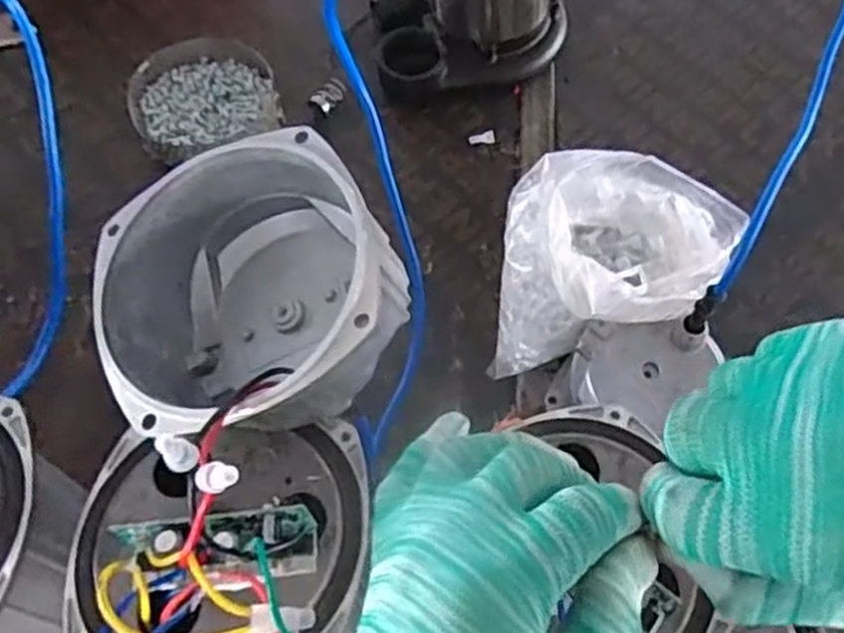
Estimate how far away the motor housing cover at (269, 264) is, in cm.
38.9
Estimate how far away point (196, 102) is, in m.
0.774
